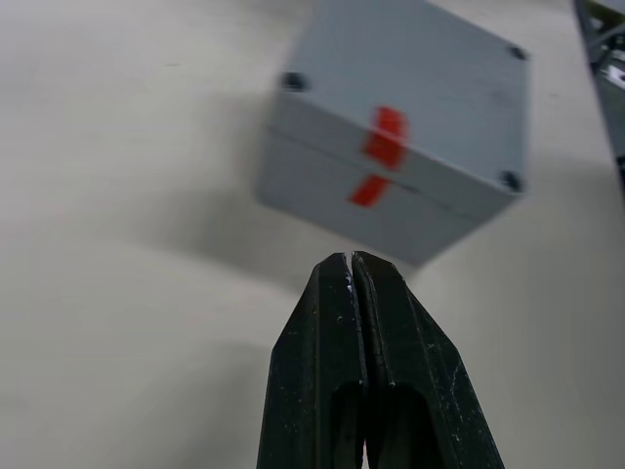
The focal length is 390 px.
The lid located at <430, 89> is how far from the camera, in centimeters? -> approx. 11.8 cm
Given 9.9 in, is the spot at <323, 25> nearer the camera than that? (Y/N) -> Y
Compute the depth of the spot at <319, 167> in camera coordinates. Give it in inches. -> approx. 4.8 in
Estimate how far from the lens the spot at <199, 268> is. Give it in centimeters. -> approx. 13.0 cm
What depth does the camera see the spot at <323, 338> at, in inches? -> approx. 2.5 in
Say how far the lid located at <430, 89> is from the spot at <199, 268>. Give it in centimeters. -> approx. 9.4 cm
